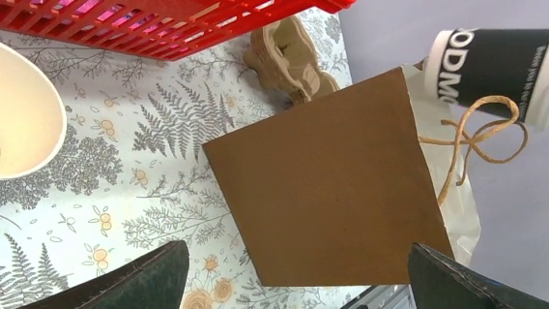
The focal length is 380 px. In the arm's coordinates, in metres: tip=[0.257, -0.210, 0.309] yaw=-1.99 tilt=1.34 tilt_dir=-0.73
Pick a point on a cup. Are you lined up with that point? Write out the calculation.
Cup: at (534, 66)
Where the gripper would land if lowered vertically: (32, 287)
Error right in the picture: about 0.194 m
Error up in the picture: about 0.166 m
Picture right, in the arm's axes = (cos(yaw), sin(yaw)) = (cos(-1.99), sin(-1.99)) = (-0.407, -0.913)
Picture up, in the arm's axes = (-sin(yaw), cos(yaw)) = (0.913, -0.407)
Move = error right * picture right + error up * picture up = 0.194 * (-0.407, -0.913) + 0.166 * (0.913, -0.407) = (0.073, -0.245) m
Goal = tip + move = (0.257, -0.210) + (0.073, -0.245) = (0.330, -0.455) m
Distance to move = sqrt(0.073^2 + (-0.245)^2) = 0.256 m
Lined up (within 0.02 m)? 0.256 >= 0.02, so no
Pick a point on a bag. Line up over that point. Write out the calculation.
Bag: at (330, 184)
Where the gripper would land if lowered vertically: (32, 287)
Error right in the picture: about 0.197 m
Error up in the picture: about 0.112 m
Picture right, in the arm's axes = (cos(yaw), sin(yaw)) = (cos(-1.99), sin(-1.99)) = (-0.407, -0.913)
Picture up, in the arm's axes = (-sin(yaw), cos(yaw)) = (0.913, -0.407)
Move = error right * picture right + error up * picture up = 0.197 * (-0.407, -0.913) + 0.112 * (0.913, -0.407) = (0.022, -0.225) m
Goal = tip + move = (0.257, -0.210) + (0.022, -0.225) = (0.279, -0.435) m
Distance to move = sqrt(0.022^2 + (-0.225)^2) = 0.226 m
Lined up already (within 0.02 m)? 0.226 >= 0.02, so no
